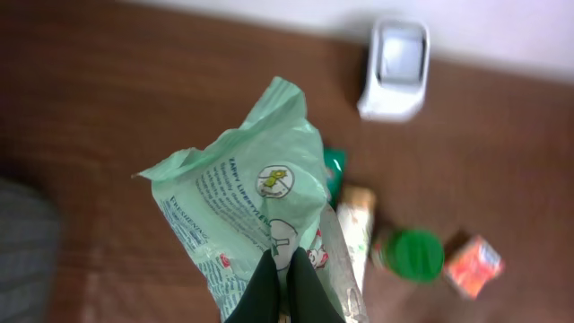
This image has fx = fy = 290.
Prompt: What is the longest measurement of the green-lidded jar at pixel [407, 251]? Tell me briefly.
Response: I'd guess 0.092 m.

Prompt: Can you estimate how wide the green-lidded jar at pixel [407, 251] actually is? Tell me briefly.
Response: Close to 0.059 m.

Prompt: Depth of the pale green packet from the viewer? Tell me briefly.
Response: Somewhere near 0.100 m.

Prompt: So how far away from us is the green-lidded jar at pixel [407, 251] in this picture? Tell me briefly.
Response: About 0.358 m.

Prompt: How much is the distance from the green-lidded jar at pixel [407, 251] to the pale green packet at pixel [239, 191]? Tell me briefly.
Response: 0.322 m

